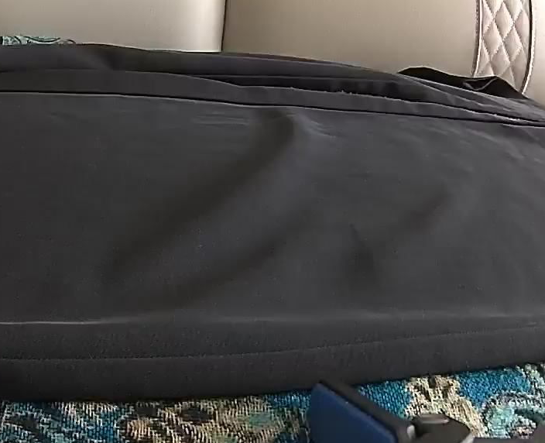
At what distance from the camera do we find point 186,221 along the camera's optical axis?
0.710ft

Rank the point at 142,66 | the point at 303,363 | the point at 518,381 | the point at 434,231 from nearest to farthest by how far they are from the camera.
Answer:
the point at 303,363, the point at 518,381, the point at 434,231, the point at 142,66

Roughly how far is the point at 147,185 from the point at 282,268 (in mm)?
70

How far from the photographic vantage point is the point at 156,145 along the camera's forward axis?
26.5 cm

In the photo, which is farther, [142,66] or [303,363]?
[142,66]

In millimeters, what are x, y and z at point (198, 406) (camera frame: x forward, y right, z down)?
(157, -20, 52)

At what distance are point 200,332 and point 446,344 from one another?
85 mm

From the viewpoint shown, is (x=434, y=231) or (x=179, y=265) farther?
(x=434, y=231)

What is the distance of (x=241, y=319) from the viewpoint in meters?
0.176

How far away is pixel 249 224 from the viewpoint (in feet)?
0.723

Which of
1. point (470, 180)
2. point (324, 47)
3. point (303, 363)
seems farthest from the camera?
point (324, 47)

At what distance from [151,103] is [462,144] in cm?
18.2

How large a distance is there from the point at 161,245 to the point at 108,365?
5.7 centimetres

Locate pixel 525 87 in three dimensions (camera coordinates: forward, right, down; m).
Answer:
(0.684, 0.333, -0.169)

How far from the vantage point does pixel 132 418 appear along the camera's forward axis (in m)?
0.149

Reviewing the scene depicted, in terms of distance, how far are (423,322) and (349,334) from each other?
31 millimetres

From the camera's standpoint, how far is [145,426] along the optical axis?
0.487 ft

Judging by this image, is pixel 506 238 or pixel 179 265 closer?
pixel 179 265

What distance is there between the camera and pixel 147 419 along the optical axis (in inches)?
5.91

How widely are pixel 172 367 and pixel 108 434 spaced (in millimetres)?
26

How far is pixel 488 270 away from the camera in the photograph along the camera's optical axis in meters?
0.227

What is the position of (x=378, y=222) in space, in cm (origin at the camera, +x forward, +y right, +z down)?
(23.8, 4.4, 0.0)

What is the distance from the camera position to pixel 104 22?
1.877ft
